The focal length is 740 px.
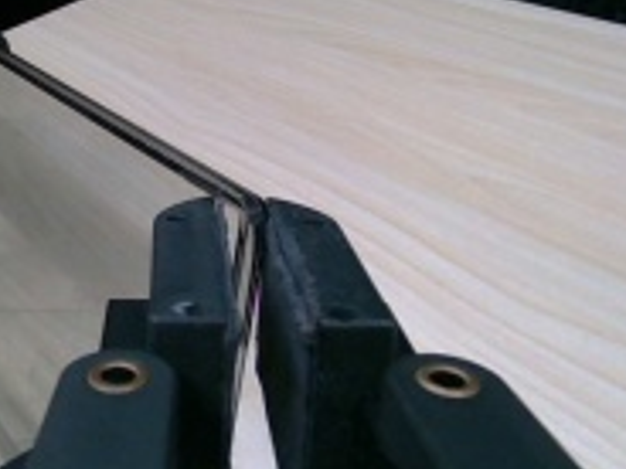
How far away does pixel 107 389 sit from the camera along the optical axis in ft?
0.209

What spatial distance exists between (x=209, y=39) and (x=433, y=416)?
480mm

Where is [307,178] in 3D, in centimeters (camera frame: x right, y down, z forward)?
(-0.4, -2.8, 37.7)

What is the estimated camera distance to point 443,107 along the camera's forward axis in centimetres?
42.2

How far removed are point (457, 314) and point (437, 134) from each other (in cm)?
12.8

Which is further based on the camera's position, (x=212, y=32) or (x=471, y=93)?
(x=212, y=32)

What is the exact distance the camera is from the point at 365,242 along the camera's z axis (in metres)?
0.337

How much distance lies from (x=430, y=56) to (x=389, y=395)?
0.424 m

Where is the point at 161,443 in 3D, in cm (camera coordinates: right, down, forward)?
(-1.2, 1.6, 5.7)

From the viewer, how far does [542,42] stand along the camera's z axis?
1.545 ft

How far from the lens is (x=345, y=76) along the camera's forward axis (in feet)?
1.499

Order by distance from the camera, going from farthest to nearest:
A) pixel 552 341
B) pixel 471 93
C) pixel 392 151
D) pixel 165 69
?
1. pixel 165 69
2. pixel 471 93
3. pixel 392 151
4. pixel 552 341

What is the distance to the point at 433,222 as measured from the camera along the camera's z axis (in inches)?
13.63

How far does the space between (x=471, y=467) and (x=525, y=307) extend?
0.835 feet

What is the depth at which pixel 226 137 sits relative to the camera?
412 millimetres

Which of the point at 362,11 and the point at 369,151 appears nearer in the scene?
the point at 369,151

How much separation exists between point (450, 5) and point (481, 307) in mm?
288

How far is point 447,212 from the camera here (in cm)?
35.1

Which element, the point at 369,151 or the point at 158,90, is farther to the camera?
the point at 158,90

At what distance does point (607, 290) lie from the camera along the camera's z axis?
1.019 ft

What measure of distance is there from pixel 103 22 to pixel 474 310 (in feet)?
1.273

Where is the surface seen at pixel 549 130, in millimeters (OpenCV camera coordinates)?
(115, -53, 398)

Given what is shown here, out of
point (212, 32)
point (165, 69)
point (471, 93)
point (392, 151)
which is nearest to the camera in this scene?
point (392, 151)
